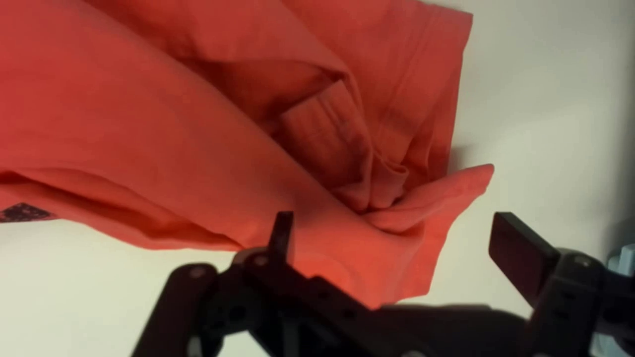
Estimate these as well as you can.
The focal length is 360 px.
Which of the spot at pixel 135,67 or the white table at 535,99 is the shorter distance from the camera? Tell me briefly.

Going with the spot at pixel 135,67.

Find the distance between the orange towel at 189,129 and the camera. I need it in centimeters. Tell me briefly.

Depth: 16.2 centimeters.

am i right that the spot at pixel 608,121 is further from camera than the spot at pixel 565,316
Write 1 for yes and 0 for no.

1

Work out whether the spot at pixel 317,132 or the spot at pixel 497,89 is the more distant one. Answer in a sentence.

The spot at pixel 497,89 is more distant.

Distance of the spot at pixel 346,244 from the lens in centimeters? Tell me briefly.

18.0 centimeters.

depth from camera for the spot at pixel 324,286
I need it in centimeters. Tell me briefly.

Looks like 9.5 centimeters.

